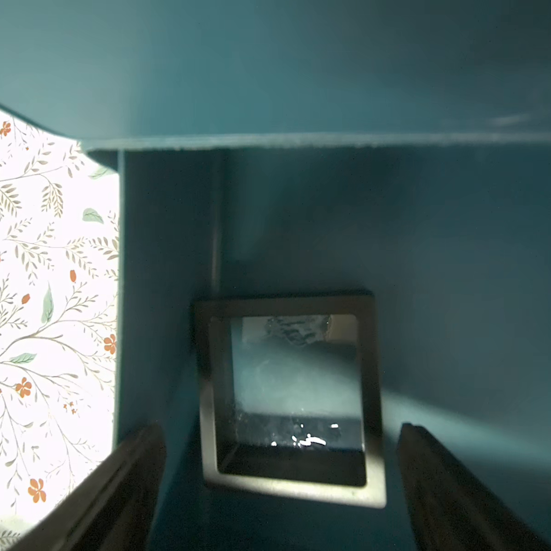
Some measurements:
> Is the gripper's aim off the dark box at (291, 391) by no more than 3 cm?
Yes.
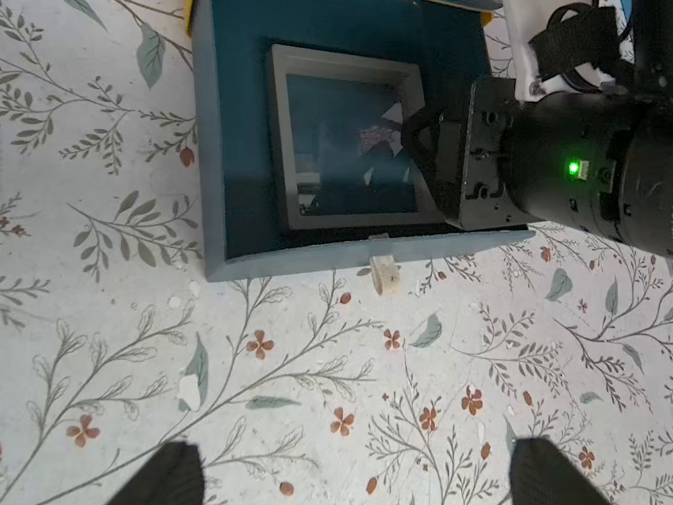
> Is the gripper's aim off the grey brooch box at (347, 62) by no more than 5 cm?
Yes.
